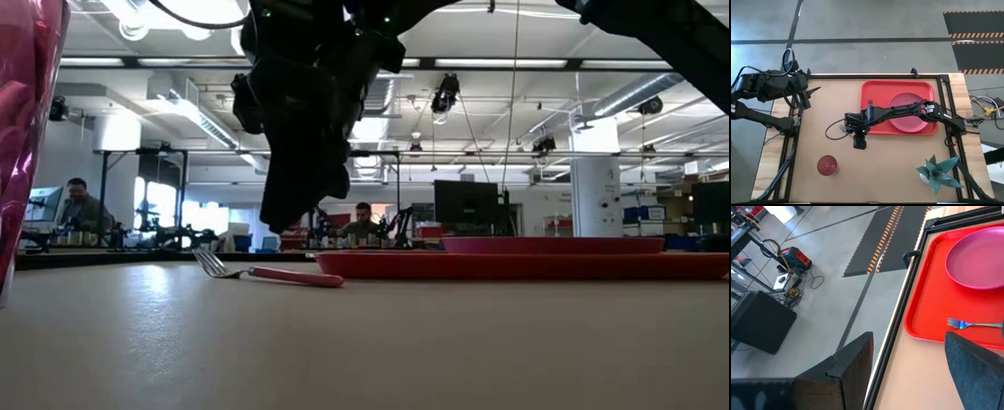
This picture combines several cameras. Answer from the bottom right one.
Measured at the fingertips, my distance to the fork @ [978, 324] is 44.5 cm.
